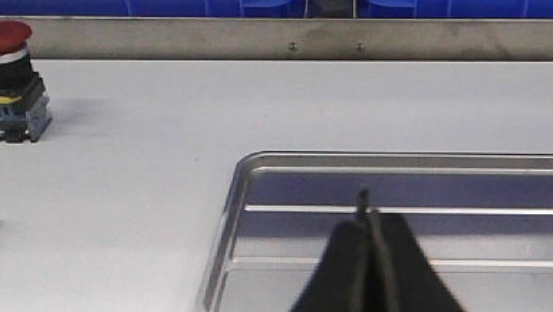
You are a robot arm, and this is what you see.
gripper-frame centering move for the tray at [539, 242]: 3.8 in to the right and 5.9 in down
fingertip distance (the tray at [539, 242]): 11.5 in
